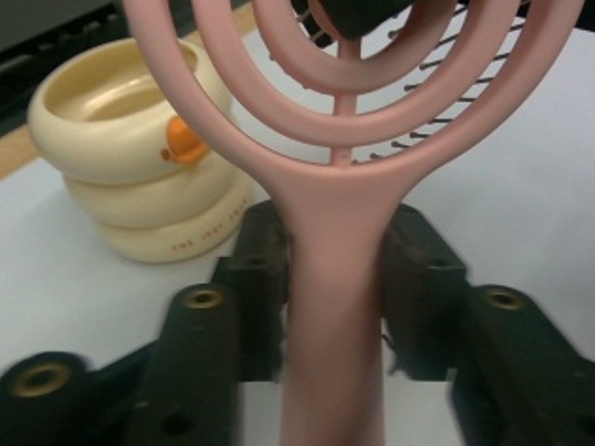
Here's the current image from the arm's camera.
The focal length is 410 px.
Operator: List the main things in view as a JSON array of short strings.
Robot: ["pink hairbrush", "cream-colored cup", "black gripper fingers", "white surface"]
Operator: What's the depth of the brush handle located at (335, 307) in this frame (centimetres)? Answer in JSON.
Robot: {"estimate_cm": 9}
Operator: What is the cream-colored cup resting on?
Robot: The cream-colored cup is resting on a white surface.
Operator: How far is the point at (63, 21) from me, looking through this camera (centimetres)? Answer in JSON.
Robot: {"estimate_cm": 148}
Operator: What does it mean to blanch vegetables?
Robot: Boil them briefly, then cool them quickly in ice water.
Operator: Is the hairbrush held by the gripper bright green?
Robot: No, the hairbrush is pink.
